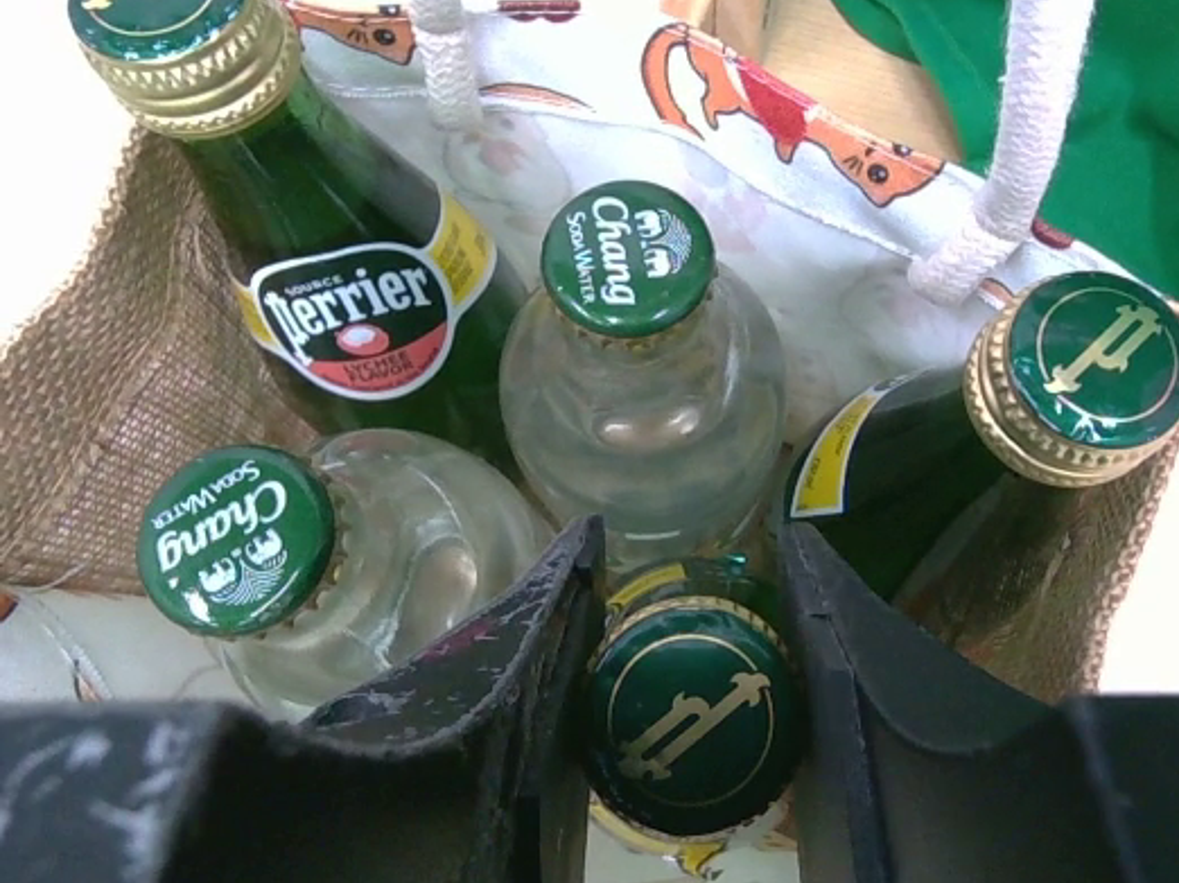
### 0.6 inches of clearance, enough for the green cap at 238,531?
no

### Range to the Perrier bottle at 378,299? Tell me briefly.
Estimated at 6.8 inches.

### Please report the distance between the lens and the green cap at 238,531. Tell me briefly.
Roughly 4.7 inches from the viewpoint.

